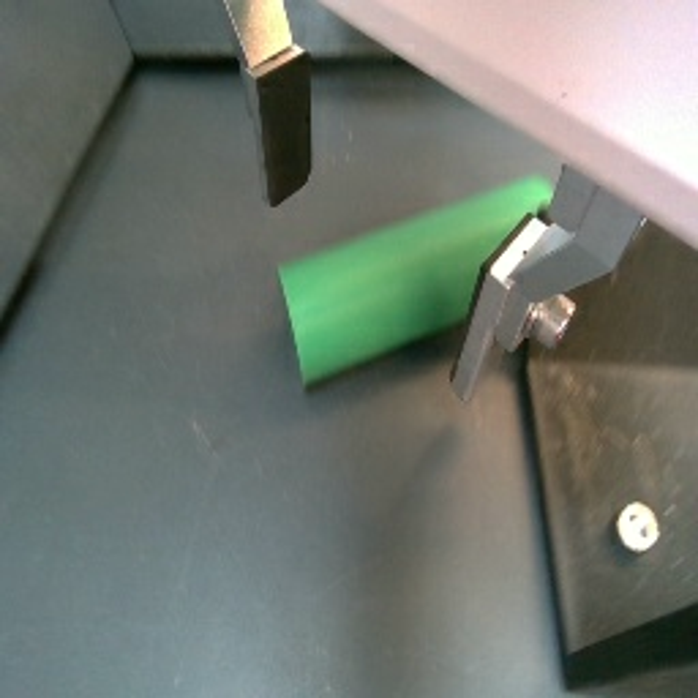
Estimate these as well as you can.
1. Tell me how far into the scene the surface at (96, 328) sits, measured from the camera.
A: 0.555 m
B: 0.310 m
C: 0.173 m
C: 0.173 m
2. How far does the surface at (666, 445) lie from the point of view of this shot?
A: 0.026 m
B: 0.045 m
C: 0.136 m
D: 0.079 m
C: 0.136 m
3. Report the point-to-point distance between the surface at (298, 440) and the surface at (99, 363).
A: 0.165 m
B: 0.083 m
B: 0.083 m
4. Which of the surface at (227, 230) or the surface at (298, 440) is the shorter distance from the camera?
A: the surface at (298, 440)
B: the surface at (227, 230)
A: the surface at (298, 440)
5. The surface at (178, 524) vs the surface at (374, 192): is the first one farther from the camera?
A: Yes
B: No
B: No
